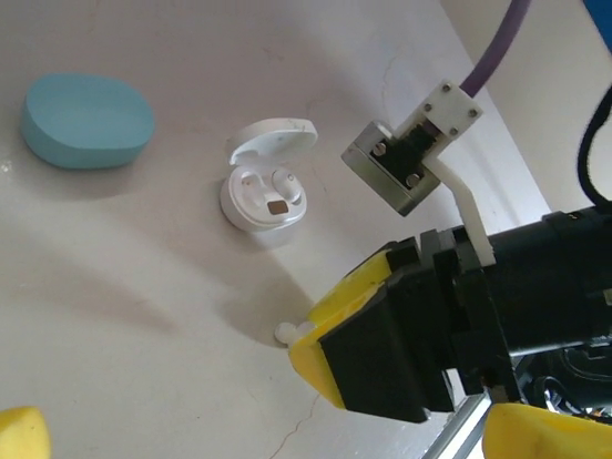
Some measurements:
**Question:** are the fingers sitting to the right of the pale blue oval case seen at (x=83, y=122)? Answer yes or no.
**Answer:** Yes.

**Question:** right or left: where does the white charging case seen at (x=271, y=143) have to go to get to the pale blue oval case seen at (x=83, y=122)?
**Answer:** Left.

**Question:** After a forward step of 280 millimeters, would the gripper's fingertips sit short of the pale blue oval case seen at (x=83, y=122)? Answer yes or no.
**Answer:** No.

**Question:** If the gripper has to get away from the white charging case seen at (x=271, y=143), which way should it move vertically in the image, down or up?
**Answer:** Down.

